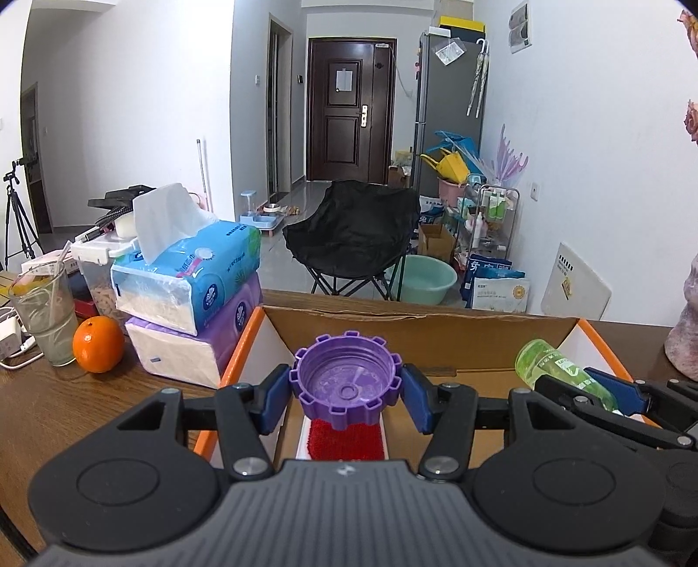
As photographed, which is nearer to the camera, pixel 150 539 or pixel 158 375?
pixel 150 539

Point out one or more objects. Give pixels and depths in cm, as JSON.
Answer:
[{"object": "cardboard box", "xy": [419, 332], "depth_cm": 28.6}]

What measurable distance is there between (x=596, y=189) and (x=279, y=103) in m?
3.348

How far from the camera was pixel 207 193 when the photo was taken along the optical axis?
2.384 metres

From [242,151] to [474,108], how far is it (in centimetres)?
194.4

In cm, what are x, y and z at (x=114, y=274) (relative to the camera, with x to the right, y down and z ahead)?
(-20.6, -1.4, 23.6)

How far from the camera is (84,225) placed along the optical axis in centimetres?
269.1

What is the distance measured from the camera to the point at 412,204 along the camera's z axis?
139.3cm

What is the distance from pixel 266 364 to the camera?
254 millimetres

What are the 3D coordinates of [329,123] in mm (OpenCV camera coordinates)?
(-245, -2234, 3958)

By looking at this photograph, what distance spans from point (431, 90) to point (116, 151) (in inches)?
111.00

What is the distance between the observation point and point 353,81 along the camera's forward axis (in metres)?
3.630

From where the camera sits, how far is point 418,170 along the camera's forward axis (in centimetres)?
259.4

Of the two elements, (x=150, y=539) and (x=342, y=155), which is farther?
(x=342, y=155)

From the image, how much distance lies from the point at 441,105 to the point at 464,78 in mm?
322

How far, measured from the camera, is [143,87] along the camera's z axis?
76.14 inches

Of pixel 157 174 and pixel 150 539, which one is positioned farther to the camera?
pixel 157 174

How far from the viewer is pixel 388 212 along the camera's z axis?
57.20 inches
